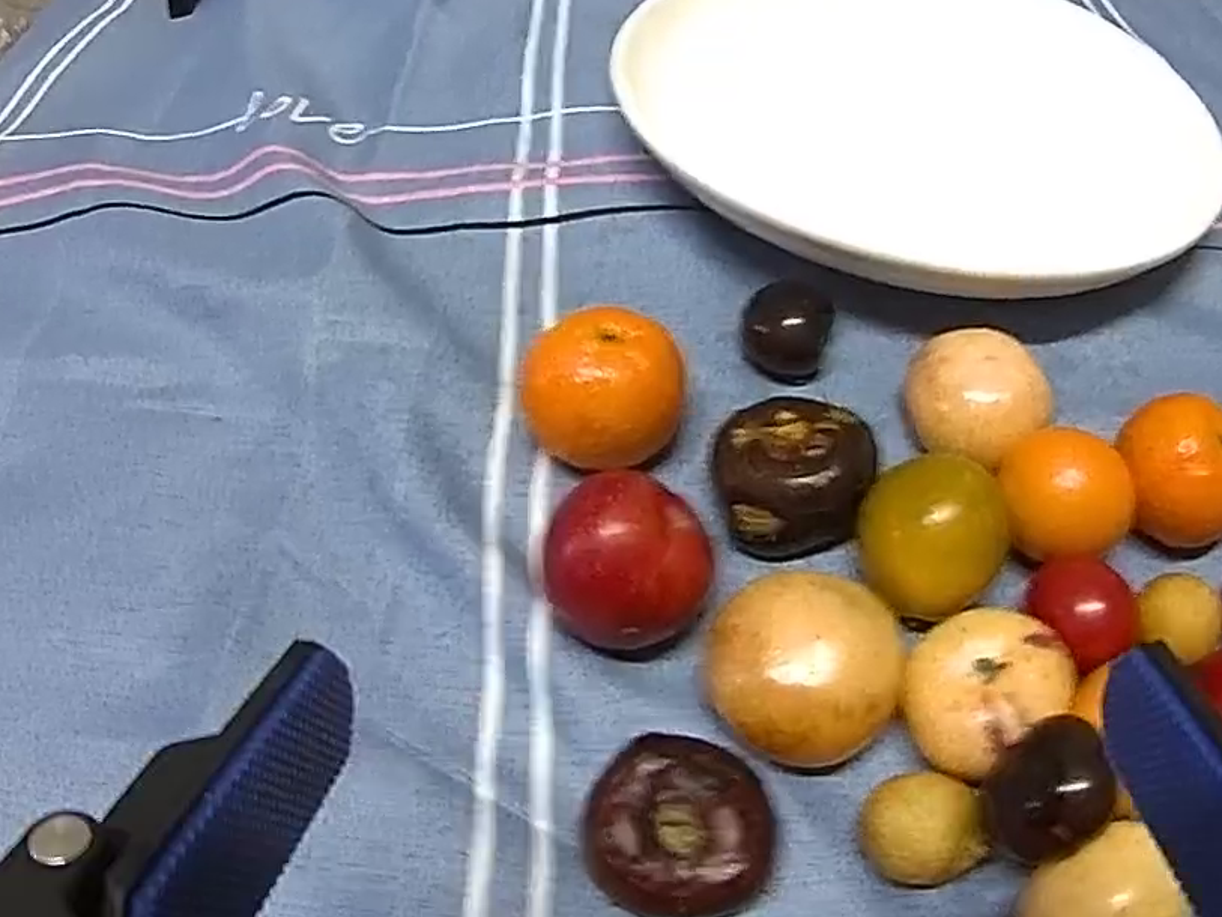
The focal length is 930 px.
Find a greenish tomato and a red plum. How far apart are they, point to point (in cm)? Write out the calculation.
Greenish tomato: pixel (934, 535), depth ≈ 21.8 cm
Red plum: pixel (629, 561), depth ≈ 20.6 cm
Difference in the image plane ≈ 7.2 cm
Depth difference = 21.8 - 20.6 = 1.2 cm
Straight-line distance = sqrt(difference in the image plane^2 + depth difference^2) = sqrt(7.2^2 + 1.2^2) = 7.3 cm
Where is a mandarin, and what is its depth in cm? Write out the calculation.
Position in the image: (603, 388)
Edge pixels: (517, 389), (686, 389)
Span in the image = 686 - 517 = 169 px
Real span ≈ 4.6 cm
Distance from the camera = focal length * real span / span in the image = 930 * 4.6 / 169 = 25.3 cm
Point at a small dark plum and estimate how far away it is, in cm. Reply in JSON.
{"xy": [1049, 791], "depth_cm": 16.2}
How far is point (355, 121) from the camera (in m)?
0.38
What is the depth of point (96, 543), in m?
0.23
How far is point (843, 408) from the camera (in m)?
0.26
